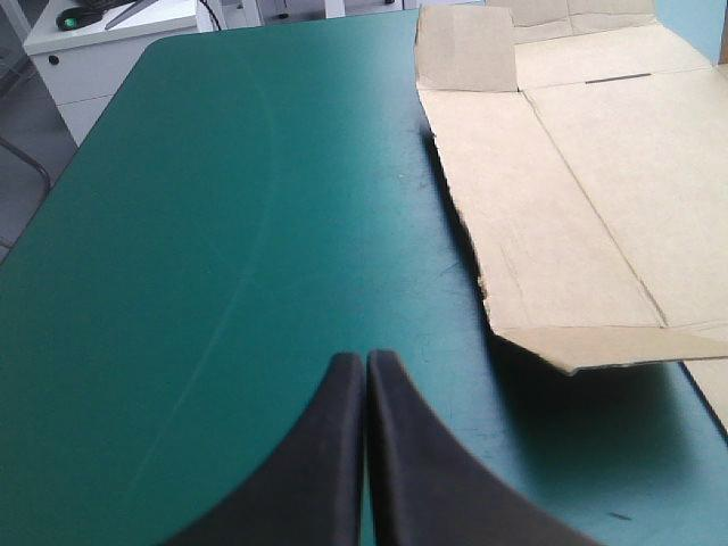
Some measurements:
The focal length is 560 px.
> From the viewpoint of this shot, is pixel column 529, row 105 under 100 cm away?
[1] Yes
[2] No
[1] Yes
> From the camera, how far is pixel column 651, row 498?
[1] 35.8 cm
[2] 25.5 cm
[2] 25.5 cm
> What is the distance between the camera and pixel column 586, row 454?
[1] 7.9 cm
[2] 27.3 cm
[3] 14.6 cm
[2] 27.3 cm
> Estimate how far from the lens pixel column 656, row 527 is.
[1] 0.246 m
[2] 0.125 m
[1] 0.246 m
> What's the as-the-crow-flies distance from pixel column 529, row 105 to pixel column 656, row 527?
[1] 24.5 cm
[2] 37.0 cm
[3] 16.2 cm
[2] 37.0 cm
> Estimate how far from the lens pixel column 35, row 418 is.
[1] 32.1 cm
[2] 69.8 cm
[1] 32.1 cm
